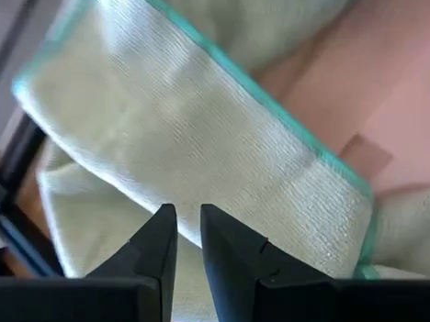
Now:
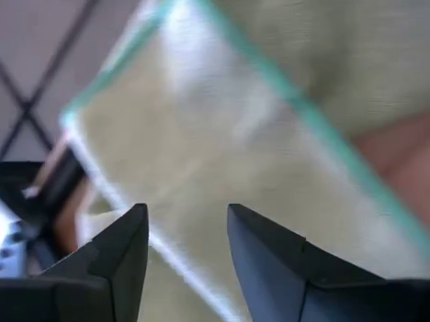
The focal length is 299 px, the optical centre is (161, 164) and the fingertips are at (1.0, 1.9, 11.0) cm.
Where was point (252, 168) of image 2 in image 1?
[180, 102]
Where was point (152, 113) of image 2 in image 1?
[96, 73]
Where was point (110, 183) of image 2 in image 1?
[65, 136]
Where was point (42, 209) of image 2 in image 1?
[1, 184]
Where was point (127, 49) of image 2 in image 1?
[69, 19]
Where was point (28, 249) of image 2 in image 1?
out of view
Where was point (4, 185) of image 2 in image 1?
out of view
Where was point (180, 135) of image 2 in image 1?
[122, 87]
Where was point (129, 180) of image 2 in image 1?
[80, 130]
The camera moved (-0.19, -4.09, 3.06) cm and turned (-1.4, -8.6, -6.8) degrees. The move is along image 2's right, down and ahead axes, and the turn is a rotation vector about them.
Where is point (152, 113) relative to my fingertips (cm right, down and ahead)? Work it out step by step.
Match in image 1: (96, 73)
Lens distortion: small
Without the rotation = (96, 73) rotated by (1.4, 8.6, 6.8) degrees = (153, 62)
Disparity in y = 62 − 113 = -51 px
Pixels from centre = 62 − 164 = -102 px
Depth = (focal length × move down − pixels from centre × move ahead) / disparity = (299 × (-4.09) − (-102) × 3.06) / (-51) = (-1222.91 − (-312.12)) / (-51) = -910.79 / (-51) = 17.9 cm
Right of the camera = (x − centre x) × depth / focal length = (152 − 161) × 17.9 / 299 = -0.5 cm
Down from the camera = (y − centre y) × depth / focal length = (113 − 164) × 17.9 / 299 = -3.1 cm
From the fingertips = (right, down, depth) − fingertips = (-0.5, -3.1, 17.9) − (1.0, 1.9, 11.0) = (-1.5, -5.0, 6.9) cm
Would closing now pinch that exact spot? no
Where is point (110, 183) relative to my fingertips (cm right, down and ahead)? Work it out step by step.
Match in image 1: (65, 136)
Lens distortion: small
Without the rotation = (65, 136) rotated by (1.4, 8.6, 6.8) degrees = (116, 121)
Disparity in y = 121 − 183 = -62 px
Pixels from centre = 121 − 164 = -43 px
Depth = (focal length × move down − pixels from centre × move ahead) / disparity = (299 × (-4.09) − (-43) × 3.06) / (-62) = (-1222.91 − (-131.58)) / (-62) = -1091.33 / (-62) = 17.6 cm
Right of the camera = (x − centre x) × depth / focal length = (110 − 161) × 17.6 / 299 = -3.0 cm
Down from the camera = (y − centre y) × depth / focal length = (183 − 164) × 17.6 / 299 = 1.1 cm
From the fingertips = (right, down, depth) − fingertips = (-3.0, 1.1, 17.6) − (1.0, 1.9, 11.0) = (-4.0, -0.8, 6.6) cm
Would closing now pinch that exact spot? no
